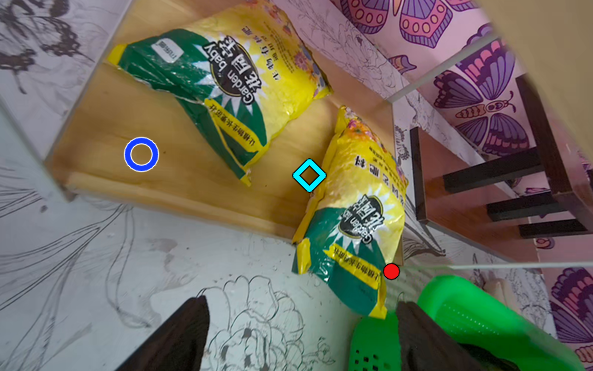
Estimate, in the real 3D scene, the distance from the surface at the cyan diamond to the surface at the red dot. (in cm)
16.8
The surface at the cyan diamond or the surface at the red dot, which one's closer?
surface at the cyan diamond
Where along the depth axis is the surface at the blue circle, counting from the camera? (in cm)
14.7
